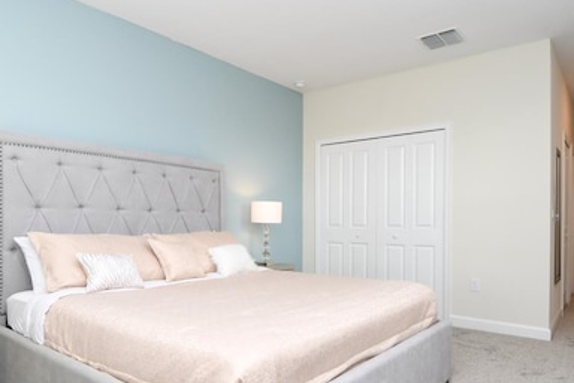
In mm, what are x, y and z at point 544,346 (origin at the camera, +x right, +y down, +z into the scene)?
(2048, 1237, 3564)

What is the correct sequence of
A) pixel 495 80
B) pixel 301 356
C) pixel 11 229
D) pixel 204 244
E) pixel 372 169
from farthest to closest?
pixel 372 169 → pixel 495 80 → pixel 204 244 → pixel 11 229 → pixel 301 356

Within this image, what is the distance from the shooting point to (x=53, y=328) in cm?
211

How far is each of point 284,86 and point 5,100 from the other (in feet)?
9.89

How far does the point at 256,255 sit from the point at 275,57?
1.98 metres

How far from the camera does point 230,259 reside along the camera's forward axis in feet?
11.1

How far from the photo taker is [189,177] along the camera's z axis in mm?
3761

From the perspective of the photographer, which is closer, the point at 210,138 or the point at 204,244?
the point at 204,244

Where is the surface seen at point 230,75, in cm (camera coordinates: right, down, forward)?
(-56, -114, 440)

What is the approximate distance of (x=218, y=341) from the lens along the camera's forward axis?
153cm

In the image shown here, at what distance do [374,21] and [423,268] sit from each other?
2.40m

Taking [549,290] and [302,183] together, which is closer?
[549,290]

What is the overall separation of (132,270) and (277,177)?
2510 mm

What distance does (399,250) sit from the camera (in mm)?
4614

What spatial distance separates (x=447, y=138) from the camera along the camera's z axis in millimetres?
4352

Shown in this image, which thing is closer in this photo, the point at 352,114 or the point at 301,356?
the point at 301,356

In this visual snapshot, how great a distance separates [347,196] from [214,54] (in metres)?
2.09

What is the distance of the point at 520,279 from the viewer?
390 centimetres

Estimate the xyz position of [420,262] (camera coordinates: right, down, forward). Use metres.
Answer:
(1.34, 0.72, 4.48)

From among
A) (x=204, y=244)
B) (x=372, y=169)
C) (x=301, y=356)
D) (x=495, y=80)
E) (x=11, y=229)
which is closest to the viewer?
(x=301, y=356)

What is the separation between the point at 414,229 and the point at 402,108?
1251 mm

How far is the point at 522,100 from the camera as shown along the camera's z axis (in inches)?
155

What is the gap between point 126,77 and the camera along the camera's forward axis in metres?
3.43
